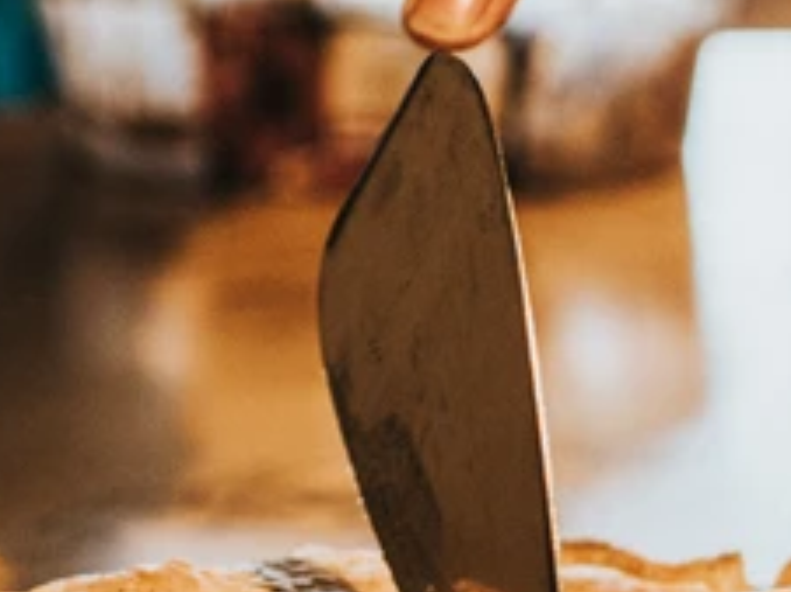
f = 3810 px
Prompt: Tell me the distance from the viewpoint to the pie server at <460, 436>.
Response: The pie server at <460, 436> sits about 24.9 inches away.

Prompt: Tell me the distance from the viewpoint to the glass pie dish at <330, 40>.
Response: The glass pie dish at <330, 40> sits about 39.9 inches away.

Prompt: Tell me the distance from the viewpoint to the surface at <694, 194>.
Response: The surface at <694, 194> sits about 41.7 inches away.

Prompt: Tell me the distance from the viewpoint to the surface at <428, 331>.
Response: The surface at <428, 331> sits about 25.1 inches away.

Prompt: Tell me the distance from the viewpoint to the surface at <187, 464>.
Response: The surface at <187, 464> sits about 33.3 inches away.

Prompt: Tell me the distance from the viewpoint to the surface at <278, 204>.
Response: The surface at <278, 204> sits about 41.2 inches away.

